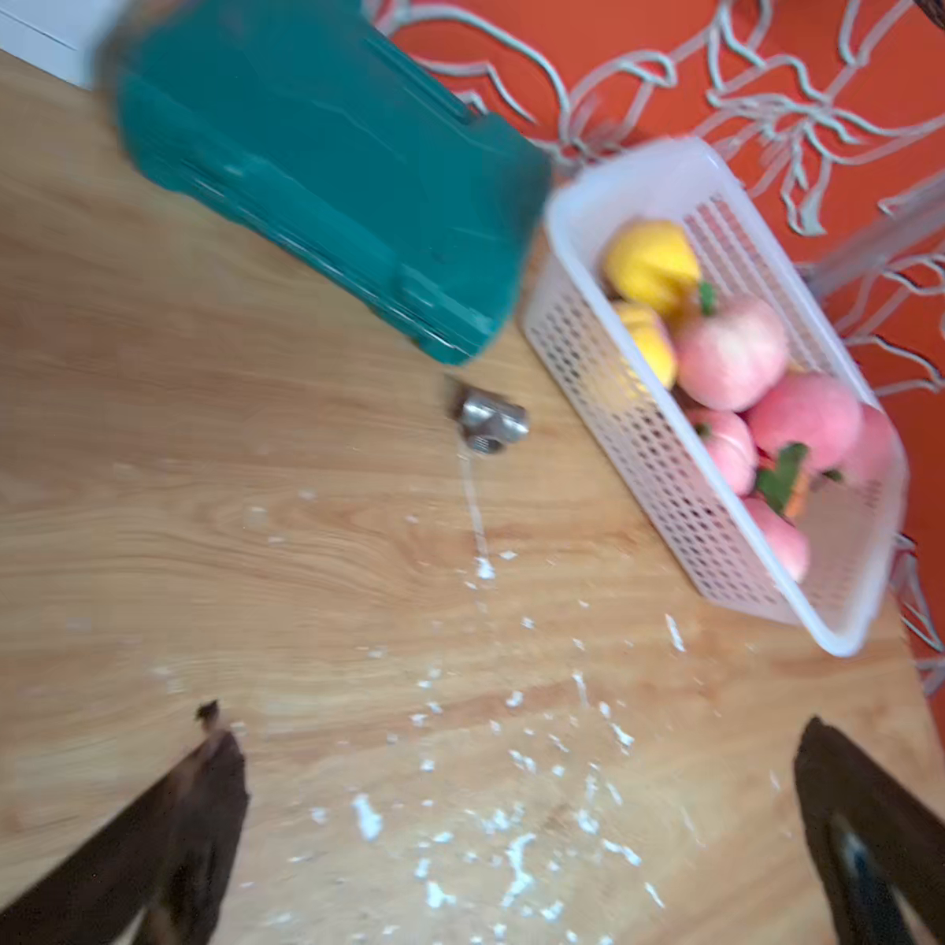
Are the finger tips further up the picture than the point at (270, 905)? Yes.
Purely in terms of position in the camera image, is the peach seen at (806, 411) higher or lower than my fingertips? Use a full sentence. In the camera image, the peach seen at (806, 411) appears higher than the fingertips.
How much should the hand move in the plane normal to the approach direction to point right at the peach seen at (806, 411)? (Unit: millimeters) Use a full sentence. To center the peach seen at (806, 411) on the tool axis, the gripper moves 227 millimetres right and 62 millimetres down.
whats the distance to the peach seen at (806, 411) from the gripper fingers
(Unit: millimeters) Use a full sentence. Measured at the fingertips, my distance to the peach seen at (806, 411) is 386 millimetres.
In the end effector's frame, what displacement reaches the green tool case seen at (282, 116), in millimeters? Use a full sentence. The move that takes the tool tip to the green tool case, in its own frame, is 125 millimetres left, 114 millimetres up and 287 millimetres forward.
